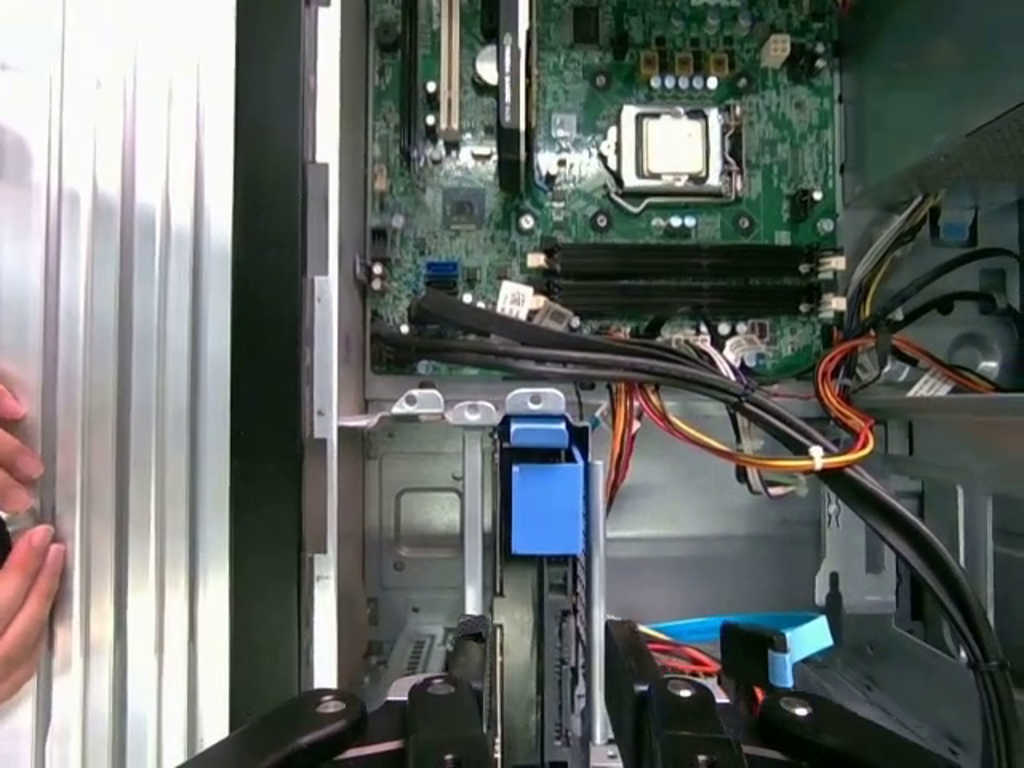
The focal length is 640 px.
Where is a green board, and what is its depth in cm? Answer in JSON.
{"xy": [581, 87], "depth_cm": 32.8}
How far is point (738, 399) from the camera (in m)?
0.265
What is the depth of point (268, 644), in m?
0.164
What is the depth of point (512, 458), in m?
0.186
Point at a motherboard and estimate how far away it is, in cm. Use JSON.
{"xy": [596, 167], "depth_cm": 32.7}
